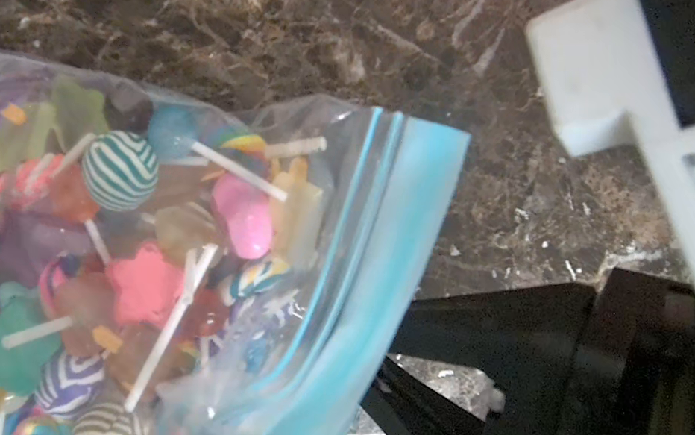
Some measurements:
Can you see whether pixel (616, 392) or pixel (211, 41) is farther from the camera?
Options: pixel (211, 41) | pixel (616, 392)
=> pixel (211, 41)
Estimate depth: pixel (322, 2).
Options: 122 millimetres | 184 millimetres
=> 184 millimetres
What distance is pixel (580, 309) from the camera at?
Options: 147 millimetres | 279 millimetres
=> 147 millimetres
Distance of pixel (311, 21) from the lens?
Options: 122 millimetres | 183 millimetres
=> 183 millimetres
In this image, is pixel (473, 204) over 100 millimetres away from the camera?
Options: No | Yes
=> Yes
